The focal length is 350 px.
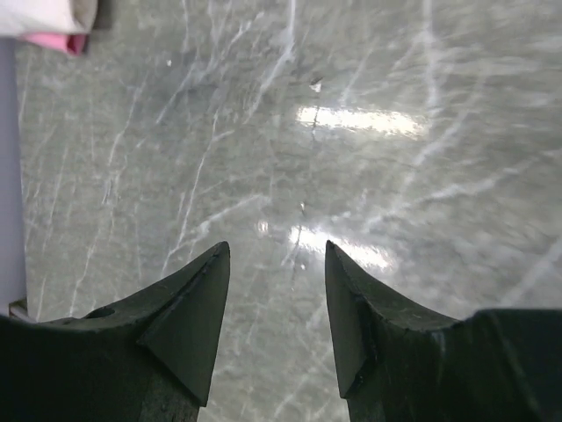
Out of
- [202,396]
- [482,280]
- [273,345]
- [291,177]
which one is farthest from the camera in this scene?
[273,345]

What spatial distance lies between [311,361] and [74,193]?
39.8 cm

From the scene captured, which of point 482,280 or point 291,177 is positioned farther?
point 291,177

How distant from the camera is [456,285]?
25.8cm

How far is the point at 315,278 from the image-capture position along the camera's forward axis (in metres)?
0.315

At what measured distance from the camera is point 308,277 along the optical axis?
0.319m

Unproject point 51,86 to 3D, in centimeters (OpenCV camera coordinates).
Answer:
(-33.1, -17.1, 47.7)

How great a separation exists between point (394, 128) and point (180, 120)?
22.6 cm

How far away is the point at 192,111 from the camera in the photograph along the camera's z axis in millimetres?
359

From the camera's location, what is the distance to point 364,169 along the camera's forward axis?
280mm

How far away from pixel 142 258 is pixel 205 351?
1.170ft

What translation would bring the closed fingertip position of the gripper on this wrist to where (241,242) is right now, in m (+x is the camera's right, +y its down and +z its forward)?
(-0.042, 0.015, 0.202)

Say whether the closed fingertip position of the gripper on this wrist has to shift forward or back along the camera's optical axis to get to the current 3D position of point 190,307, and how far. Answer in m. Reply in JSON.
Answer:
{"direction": "back", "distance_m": 0.056}

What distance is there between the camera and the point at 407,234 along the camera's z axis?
27.1cm

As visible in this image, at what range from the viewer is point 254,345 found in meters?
0.361

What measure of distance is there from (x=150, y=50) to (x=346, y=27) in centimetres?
22.6

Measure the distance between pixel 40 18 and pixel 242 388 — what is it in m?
0.472

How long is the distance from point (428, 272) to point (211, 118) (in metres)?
0.249

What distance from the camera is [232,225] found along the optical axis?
35.4 cm

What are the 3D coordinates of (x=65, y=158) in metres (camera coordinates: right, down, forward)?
(-0.315, -0.071, 0.484)

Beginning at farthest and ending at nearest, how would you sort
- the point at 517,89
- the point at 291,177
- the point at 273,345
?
the point at 273,345 → the point at 291,177 → the point at 517,89

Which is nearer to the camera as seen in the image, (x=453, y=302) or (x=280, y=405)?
(x=453, y=302)

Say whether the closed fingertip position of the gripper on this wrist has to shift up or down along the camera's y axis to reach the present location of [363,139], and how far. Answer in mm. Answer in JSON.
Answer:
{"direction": "up", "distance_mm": 75}

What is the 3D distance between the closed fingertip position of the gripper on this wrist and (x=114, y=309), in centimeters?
7.8

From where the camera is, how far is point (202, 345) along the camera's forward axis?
0.106m

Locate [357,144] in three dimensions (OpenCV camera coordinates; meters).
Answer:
(0.057, -0.052, 0.280)

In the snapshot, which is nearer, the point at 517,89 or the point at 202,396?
the point at 202,396
